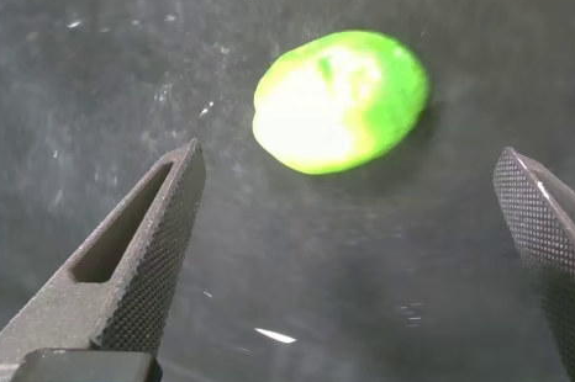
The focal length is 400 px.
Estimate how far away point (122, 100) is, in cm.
24.8
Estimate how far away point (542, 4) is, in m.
0.202
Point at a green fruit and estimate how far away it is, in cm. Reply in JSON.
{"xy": [342, 90], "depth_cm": 16.9}
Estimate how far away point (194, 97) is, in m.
0.241
